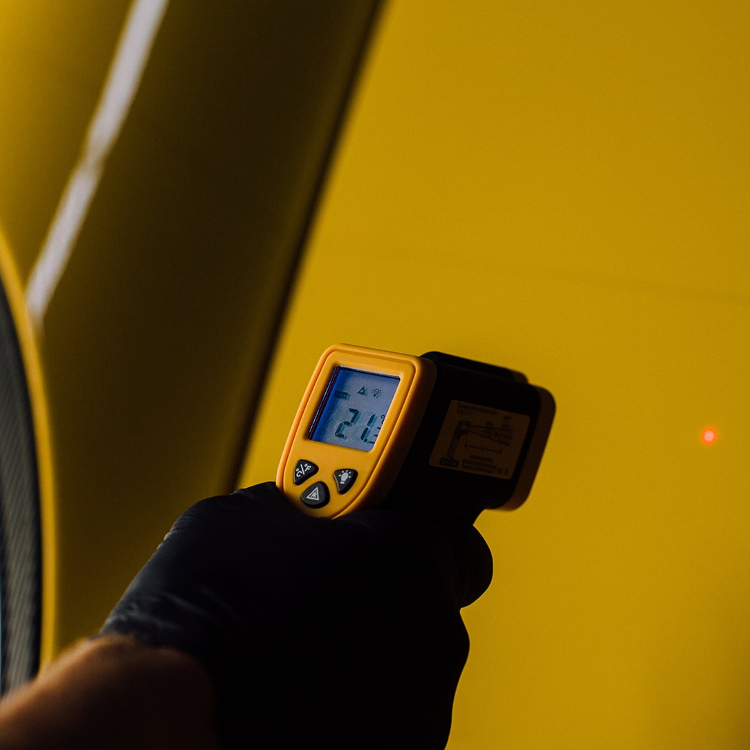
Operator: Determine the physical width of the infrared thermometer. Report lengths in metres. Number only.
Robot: 0.044
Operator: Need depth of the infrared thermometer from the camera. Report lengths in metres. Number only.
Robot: 0.274
